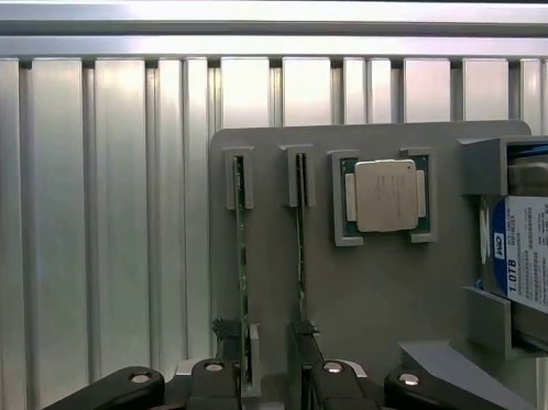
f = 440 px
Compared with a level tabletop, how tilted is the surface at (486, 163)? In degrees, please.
89 deg
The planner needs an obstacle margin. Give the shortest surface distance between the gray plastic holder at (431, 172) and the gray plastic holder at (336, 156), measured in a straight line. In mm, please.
28 mm
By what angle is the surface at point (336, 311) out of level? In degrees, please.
1 deg
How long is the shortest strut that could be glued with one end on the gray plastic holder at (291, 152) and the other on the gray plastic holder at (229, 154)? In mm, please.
19 mm
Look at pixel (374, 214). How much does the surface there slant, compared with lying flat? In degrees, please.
1 deg
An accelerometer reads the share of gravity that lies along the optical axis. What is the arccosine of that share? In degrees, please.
6 deg
